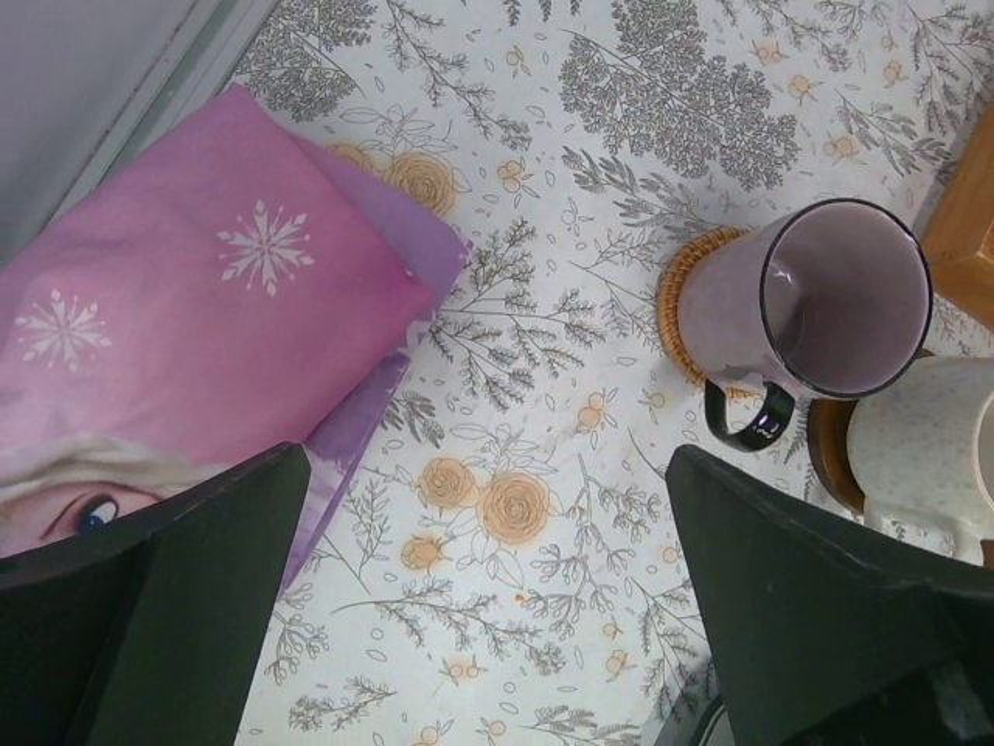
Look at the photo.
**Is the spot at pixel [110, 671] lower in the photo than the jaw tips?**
Yes

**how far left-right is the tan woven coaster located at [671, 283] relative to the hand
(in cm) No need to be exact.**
Right: 10 cm

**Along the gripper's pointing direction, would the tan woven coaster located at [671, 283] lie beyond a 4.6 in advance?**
Yes

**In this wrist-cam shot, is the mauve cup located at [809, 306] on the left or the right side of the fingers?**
Right

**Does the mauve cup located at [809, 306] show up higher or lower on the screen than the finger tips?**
Higher

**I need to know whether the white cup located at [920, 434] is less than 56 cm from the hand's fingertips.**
Yes

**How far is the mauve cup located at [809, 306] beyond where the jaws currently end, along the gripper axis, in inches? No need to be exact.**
Roughly 7 in

